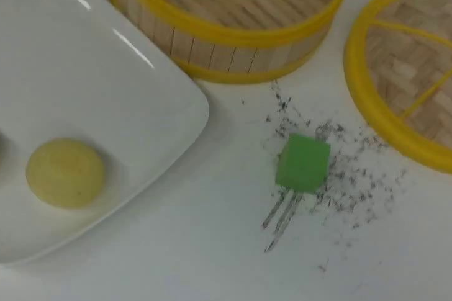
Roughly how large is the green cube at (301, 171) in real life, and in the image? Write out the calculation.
Real size ~ 4.3 cm
Opposite edges: (296, 191), (311, 138)
Size in the image = sqrt((311 - 296)**2 + (191 - 138)**2) = 55 px
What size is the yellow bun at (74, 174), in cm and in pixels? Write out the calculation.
Real size ~ 5.4 cm
Opposite edges: (28, 163), (104, 182)
Size in the image = sqrt((104 - 28)**2 + (182 - 163)**2) = 78 px
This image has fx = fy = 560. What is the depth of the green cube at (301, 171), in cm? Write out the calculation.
Distance = focal length * real size / size in the image = 560 * 4.3 / 55 = 43.8 cm
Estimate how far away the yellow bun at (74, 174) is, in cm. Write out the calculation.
Distance = focal length * real size / size in the image = 560 * 5.4 / 78 = 38.8 cm
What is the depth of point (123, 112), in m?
0.45
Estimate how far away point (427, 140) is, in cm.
46.2
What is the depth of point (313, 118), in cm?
47.8
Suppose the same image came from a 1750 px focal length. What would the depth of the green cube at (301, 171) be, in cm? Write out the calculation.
Distance = focal length * real size / size in the image = 1750 * 4.3 / 55 = 136.8 cm
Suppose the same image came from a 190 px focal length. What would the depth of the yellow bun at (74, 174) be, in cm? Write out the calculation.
Distance = focal length * real size / size in the image = 190 * 5.4 / 78 = 13.2 cm
